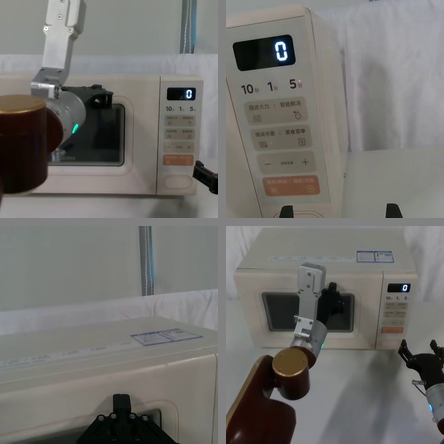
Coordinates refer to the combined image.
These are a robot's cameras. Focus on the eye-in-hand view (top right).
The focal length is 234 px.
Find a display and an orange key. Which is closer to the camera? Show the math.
Display: at (264, 52), depth ≈ 19.4 cm
Orange key: at (292, 185), depth ≈ 23.7 cm
Compare the depths: 19.4 < 23.7
Closer to the camera: display
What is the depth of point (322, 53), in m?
0.232
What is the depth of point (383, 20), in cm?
48.4
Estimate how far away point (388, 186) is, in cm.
37.2
